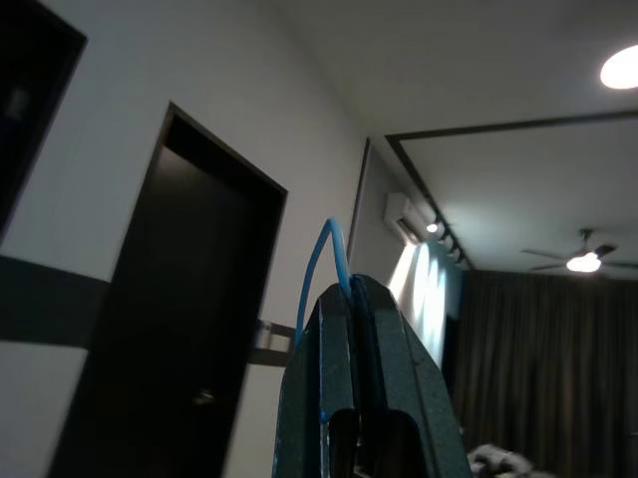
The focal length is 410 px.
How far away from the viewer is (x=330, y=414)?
6.6 cm

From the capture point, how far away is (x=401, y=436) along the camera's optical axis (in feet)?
0.220

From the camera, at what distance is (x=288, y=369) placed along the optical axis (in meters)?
0.076

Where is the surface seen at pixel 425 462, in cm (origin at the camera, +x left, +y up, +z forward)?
(-1.6, -3.4, 6.0)

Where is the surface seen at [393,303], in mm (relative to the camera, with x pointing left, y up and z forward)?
(-16, -15, 88)

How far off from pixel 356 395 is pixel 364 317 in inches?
0.76

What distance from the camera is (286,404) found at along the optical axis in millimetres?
69

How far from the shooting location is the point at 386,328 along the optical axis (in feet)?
0.265

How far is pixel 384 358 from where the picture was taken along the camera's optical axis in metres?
0.074

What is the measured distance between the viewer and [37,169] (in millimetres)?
974

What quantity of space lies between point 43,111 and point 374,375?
1169mm

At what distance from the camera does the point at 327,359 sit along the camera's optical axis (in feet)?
0.242

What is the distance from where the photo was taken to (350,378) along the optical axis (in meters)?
0.071

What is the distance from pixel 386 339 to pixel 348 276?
3.0 cm

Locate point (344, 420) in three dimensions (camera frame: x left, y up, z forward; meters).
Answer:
(-0.004, -0.031, 0.067)
